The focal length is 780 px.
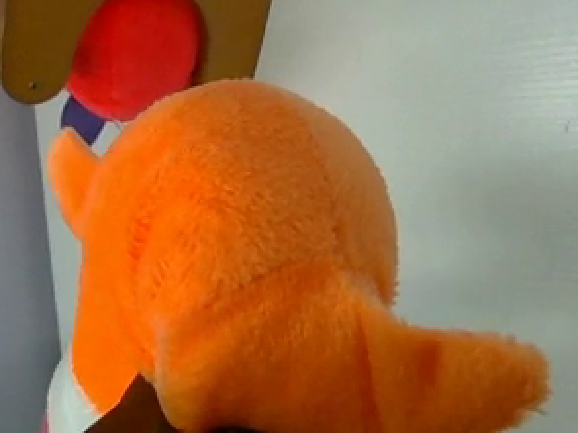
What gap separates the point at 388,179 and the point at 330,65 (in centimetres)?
8.0

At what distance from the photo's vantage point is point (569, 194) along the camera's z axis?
1.159 ft

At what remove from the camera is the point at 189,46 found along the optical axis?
0.482 m

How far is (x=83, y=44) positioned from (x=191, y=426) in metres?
0.388

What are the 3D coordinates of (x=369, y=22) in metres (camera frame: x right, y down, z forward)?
(0.044, -0.107, 0.437)

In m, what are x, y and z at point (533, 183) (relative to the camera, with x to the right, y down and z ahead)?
(0.112, -0.015, 0.367)

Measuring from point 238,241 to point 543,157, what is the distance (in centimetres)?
28.4

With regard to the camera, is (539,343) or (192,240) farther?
(539,343)

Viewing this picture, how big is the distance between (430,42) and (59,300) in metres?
0.595

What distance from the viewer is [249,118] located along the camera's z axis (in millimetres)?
122

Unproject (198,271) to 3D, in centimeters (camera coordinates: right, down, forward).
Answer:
(-1.2, 0.8, 10.6)

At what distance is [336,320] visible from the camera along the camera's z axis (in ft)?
0.339

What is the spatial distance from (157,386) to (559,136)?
0.292 meters

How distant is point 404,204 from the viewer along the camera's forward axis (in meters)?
0.431

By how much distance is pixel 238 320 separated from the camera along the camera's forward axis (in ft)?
0.333

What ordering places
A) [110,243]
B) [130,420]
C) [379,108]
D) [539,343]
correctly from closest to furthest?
[130,420]
[110,243]
[539,343]
[379,108]

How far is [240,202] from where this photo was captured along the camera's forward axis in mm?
111

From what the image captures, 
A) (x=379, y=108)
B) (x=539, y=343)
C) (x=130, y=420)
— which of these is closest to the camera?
(x=130, y=420)

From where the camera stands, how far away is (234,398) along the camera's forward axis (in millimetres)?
98

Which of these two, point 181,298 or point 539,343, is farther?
point 539,343

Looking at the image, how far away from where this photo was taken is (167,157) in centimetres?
11.8

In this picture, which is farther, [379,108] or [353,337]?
[379,108]

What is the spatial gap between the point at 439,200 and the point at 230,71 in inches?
6.89
